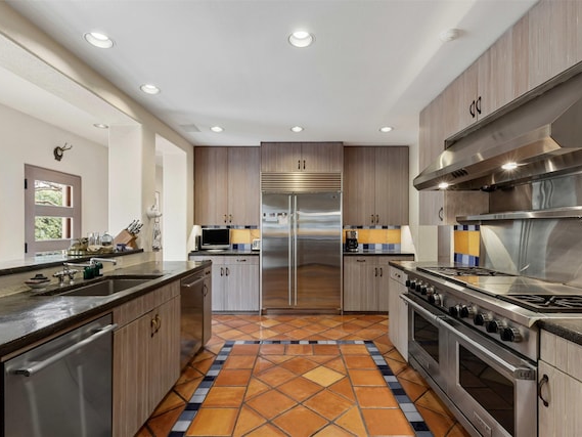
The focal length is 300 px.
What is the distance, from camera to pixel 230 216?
186 inches

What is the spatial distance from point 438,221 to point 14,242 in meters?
4.65

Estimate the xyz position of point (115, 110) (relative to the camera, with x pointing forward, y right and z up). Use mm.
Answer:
(2709, -1548, 957)

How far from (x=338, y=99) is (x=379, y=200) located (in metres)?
2.06

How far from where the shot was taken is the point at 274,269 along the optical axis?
4.30 metres

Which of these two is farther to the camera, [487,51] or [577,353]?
[487,51]

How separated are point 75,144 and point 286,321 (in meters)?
3.96

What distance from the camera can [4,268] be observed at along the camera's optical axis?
173 centimetres

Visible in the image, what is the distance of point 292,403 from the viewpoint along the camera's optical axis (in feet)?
7.12

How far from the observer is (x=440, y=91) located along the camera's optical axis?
2610 mm

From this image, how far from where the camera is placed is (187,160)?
14.7ft

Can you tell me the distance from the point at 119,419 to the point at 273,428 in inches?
35.1

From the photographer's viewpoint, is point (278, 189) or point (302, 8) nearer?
point (302, 8)

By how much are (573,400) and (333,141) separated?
12.3 ft

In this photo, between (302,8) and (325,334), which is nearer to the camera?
(302,8)

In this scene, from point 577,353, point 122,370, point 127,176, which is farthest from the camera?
point 127,176

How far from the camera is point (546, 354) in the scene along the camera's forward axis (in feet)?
3.85

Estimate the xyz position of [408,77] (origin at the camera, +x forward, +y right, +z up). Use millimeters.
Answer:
(2444, 969, 1158)

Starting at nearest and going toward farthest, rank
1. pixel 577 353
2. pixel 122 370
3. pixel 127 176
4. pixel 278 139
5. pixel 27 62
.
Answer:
pixel 577 353, pixel 122 370, pixel 27 62, pixel 127 176, pixel 278 139

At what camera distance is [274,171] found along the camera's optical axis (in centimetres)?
434

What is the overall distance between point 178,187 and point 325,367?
125 inches

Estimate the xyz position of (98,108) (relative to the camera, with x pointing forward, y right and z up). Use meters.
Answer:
(2.68, -1.67, 0.95)

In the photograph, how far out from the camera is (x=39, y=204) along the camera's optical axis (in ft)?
13.0
